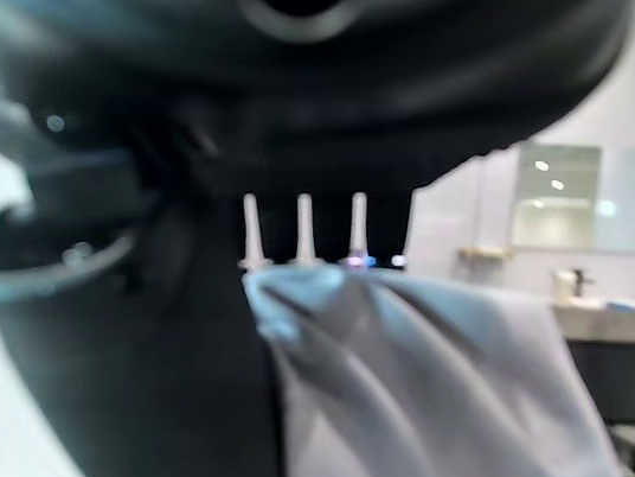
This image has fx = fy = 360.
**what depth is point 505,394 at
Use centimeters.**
Roughly 8.0 centimeters.

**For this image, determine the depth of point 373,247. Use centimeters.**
It's 10.6 centimeters away.

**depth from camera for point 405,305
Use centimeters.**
Looks like 9.0 centimeters.

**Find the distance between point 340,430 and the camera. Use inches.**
2.8 inches from the camera.

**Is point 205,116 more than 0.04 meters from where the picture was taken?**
Yes

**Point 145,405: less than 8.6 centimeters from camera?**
Yes

